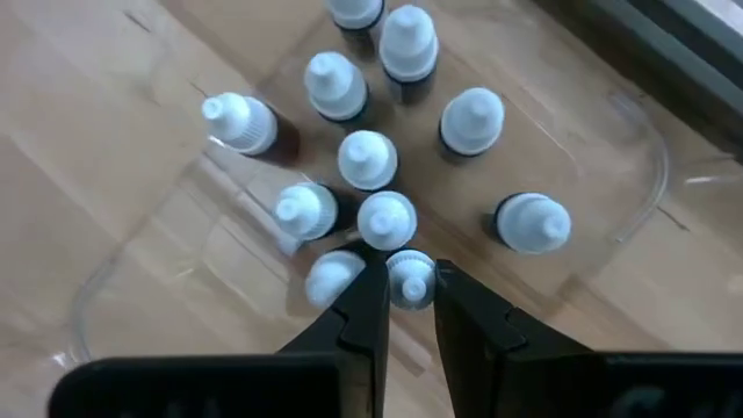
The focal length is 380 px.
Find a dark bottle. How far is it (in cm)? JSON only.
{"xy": [409, 42], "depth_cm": 10.5}
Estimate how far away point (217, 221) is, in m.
0.16
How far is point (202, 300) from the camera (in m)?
0.16
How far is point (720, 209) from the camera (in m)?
0.14
